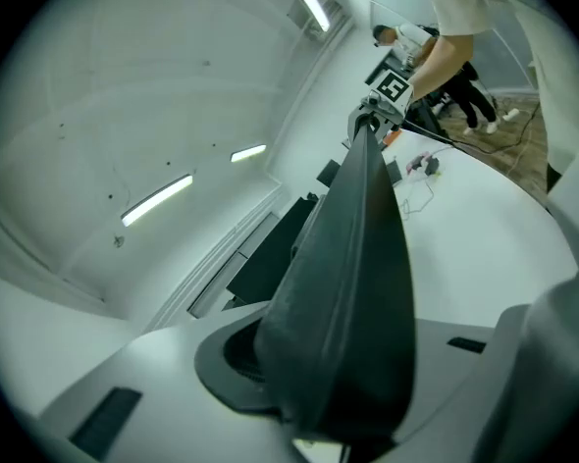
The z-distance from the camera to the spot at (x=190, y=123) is 1.99 metres.
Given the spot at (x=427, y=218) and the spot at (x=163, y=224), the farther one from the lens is the spot at (x=163, y=224).
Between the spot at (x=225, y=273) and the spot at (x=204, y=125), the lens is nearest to the spot at (x=204, y=125).
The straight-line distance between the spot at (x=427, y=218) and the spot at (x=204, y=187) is 3.99 metres.
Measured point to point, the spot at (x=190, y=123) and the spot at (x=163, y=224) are 2.14 metres apart.
